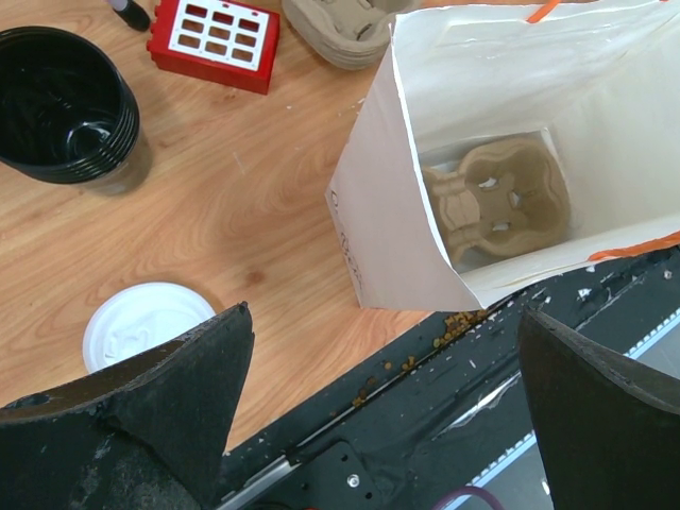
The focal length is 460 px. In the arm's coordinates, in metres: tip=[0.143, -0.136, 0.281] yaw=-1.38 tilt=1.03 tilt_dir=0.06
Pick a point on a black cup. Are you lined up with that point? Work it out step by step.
Black cup: at (47, 111)
Going straight down, the gripper lands at: (319, 315)
Offset right in the image ≈ -0.204 m
Offset up in the image ≈ 0.143 m
Image right, in the arm's axes = (cos(yaw), sin(yaw)) = (cos(-1.38), sin(-1.38)) = (0.190, -0.982)
Image up, in the arm's axes = (-sin(yaw), cos(yaw)) = (0.982, 0.190)
Move = offset right · image right + offset up · image up = -0.204 · (0.190, -0.982) + 0.143 · (0.982, 0.190) = (0.102, 0.227) m
New position = tip + move = (0.143, -0.136) + (0.102, 0.227) = (0.245, 0.091) m
Distance to move = √(0.102² + 0.227²) = 0.249 m
Lined up (within 0.02 m)? 0.249 ≥ 0.02, so no
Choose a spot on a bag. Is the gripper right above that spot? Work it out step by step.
Bag: at (669, 96)
Going straight down, the gripper lands at: (319, 315)
Offset right in the image ≈ 0.205 m
Offset up in the image ≈ 0.142 m
Image right, in the arm's axes = (cos(yaw), sin(yaw)) = (cos(-1.38), sin(-1.38)) = (0.190, -0.982)
Image up, in the arm's axes = (-sin(yaw), cos(yaw)) = (0.982, 0.190)
Move = offset right · image right + offset up · image up = 0.205 · (0.190, -0.982) + 0.142 · (0.982, 0.190) = (0.178, -0.174) m
New position = tip + move = (0.143, -0.136) + (0.178, -0.174) = (0.321, -0.310) m
Distance to move = √(0.178² + (-0.174)²) = 0.249 m
Lined up (within 0.02 m)? 0.249 ≥ 0.02, so no
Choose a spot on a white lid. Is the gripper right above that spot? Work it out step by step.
White lid: at (156, 308)
Going straight down, the gripper lands at: (319, 315)
Offset right in the image ≈ -0.131 m
Offset up in the image ≈ 0.004 m
Image right, in the arm's axes = (cos(yaw), sin(yaw)) = (cos(-1.38), sin(-1.38)) = (0.190, -0.982)
Image up, in the arm's axes = (-sin(yaw), cos(yaw)) = (0.982, 0.190)
Move = offset right · image right + offset up · image up = -0.131 · (0.190, -0.982) + 0.004 · (0.982, 0.190) = (-0.021, 0.129) m
New position = tip + move = (0.143, -0.136) + (-0.021, 0.129) = (0.122, -0.007) m
Distance to move = √((-0.021)² + 0.129²) = 0.131 m
Lined up (within 0.02 m)? 0.131 ≥ 0.02, so no
